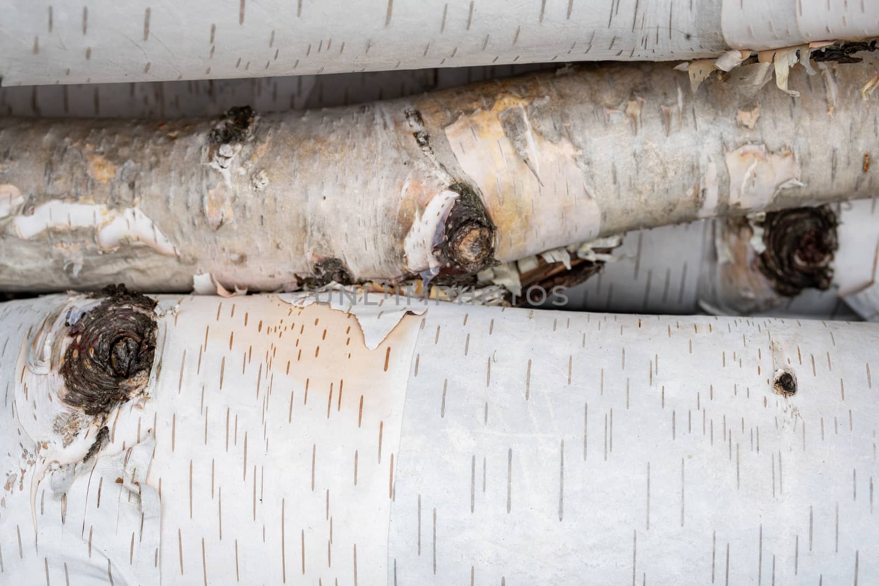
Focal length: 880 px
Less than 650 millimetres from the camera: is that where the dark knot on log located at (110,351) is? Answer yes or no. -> yes
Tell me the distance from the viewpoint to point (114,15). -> 9.5 inches or so.
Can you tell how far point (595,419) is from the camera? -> Its depth is about 10.3 inches.
